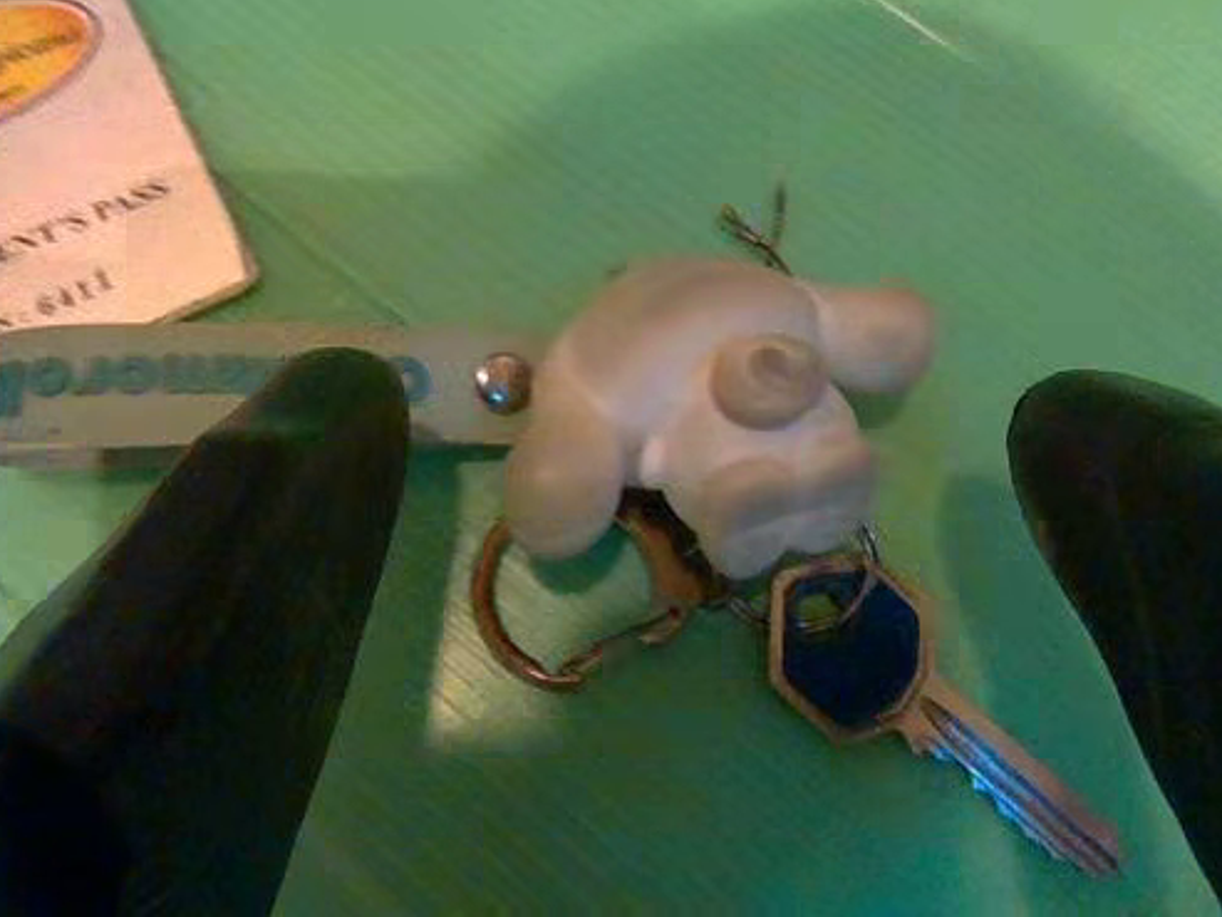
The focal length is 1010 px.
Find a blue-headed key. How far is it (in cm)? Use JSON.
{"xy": [848, 630], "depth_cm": 11.3}
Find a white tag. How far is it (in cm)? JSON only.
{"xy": [33, 187], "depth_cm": 12.9}
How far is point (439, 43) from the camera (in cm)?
14.5
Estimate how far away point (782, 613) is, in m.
0.112
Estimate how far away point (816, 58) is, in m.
0.150
